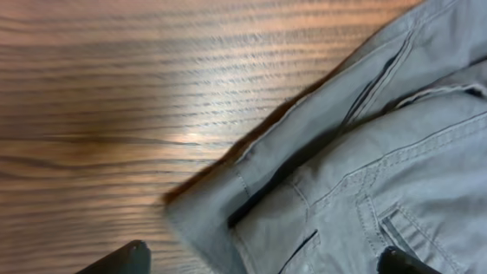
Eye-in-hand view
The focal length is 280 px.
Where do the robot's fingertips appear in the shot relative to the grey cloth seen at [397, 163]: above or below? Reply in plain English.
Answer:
In the shot, the robot's fingertips are below the grey cloth seen at [397, 163].
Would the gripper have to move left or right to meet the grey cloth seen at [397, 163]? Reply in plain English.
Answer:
I'd say right.
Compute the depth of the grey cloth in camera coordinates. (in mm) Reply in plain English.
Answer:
I'd estimate 165 millimetres.
